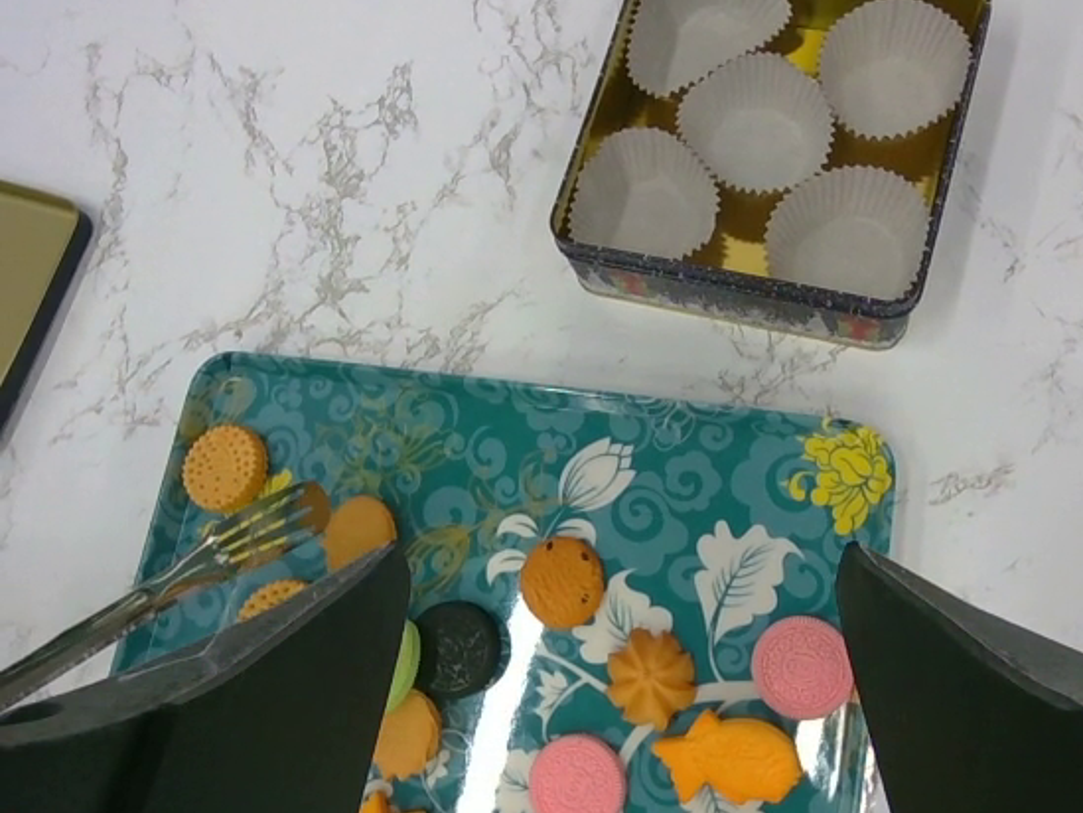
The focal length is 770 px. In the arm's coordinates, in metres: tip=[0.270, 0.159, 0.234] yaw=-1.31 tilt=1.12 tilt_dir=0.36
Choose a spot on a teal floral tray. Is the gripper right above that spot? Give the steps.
Teal floral tray: at (721, 516)
Going straight down, the gripper lands at: (719, 616)
Gap right in the image ≈ 0.002 m
Gap up in the image ≈ 0.047 m
Image right, in the arm's axes = (cos(yaw), sin(yaw)) = (cos(-1.31), sin(-1.31)) = (0.258, -0.966)
Image up, in the arm's axes = (-sin(yaw), cos(yaw)) = (0.966, 0.258)
Move = gap right * image right + gap up * image up = 0.002 * (0.258, -0.966) + 0.047 * (0.966, 0.258) = (0.046, 0.010) m
Target = tip + move = (0.270, 0.159) + (0.046, 0.010) = (0.316, 0.169) m
Distance to move = sqrt(0.046^2 + 0.010^2) = 0.047 m
Lined up (within 0.02 m)? 0.047 >= 0.02, so no
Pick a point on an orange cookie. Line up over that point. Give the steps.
Orange cookie: at (563, 575)
Going straight down, the gripper lands at: (719, 616)
Gap right in the image ≈ -0.073 m
Gap up in the image ≈ 0.021 m
Image right, in the arm's axes = (cos(yaw), sin(yaw)) = (cos(-1.31), sin(-1.31)) = (0.258, -0.966)
Image up, in the arm's axes = (-sin(yaw), cos(yaw)) = (0.966, 0.258)
Move = gap right * image right + gap up * image up = -0.073 * (0.258, -0.966) + 0.021 * (0.966, 0.258) = (0.001, 0.076) m
Target = tip + move = (0.270, 0.159) + (0.001, 0.076) = (0.271, 0.235) m
Distance to move = sqrt(0.001^2 + 0.076^2) = 0.076 m
Lined up to begin with (within 0.02 m)? 0.076 >= 0.02, so no
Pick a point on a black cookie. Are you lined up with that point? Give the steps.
Black cookie: at (462, 644)
Going straight down, the gripper lands at: (719, 616)
Gap right in the image ≈ -0.120 m
Gap up in the image ≈ -0.011 m
Image right, in the arm's axes = (cos(yaw), sin(yaw)) = (cos(-1.31), sin(-1.31)) = (0.258, -0.966)
Image up, in the arm's axes = (-sin(yaw), cos(yaw)) = (0.966, 0.258)
Move = gap right * image right + gap up * image up = -0.120 * (0.258, -0.966) + (-0.011) * (0.966, 0.258) = (-0.042, 0.113) m
Target = tip + move = (0.270, 0.159) + (-0.042, 0.113) = (0.228, 0.272) m
Distance to move = sqrt((-0.042)^2 + 0.113^2) = 0.121 m
Lined up (within 0.02 m)? 0.121 >= 0.02, so no
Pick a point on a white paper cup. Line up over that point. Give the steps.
White paper cup: at (849, 231)
Going straight down, the gripper lands at: (719, 616)
Gap right in the image ≈ 0.071 m
Gap up in the image ≈ 0.182 m
Image right, in the arm's axes = (cos(yaw), sin(yaw)) = (cos(-1.31), sin(-1.31)) = (0.258, -0.966)
Image up, in the arm's axes = (-sin(yaw), cos(yaw)) = (0.966, 0.258)
Move = gap right * image right + gap up * image up = 0.071 * (0.258, -0.966) + 0.182 * (0.966, 0.258) = (0.194, -0.022) m
Target = tip + move = (0.270, 0.159) + (0.194, -0.022) = (0.464, 0.137) m
Distance to move = sqrt(0.194^2 + (-0.022)^2) = 0.195 m
Lined up to begin with (within 0.02 m)? 0.195 >= 0.02, so no
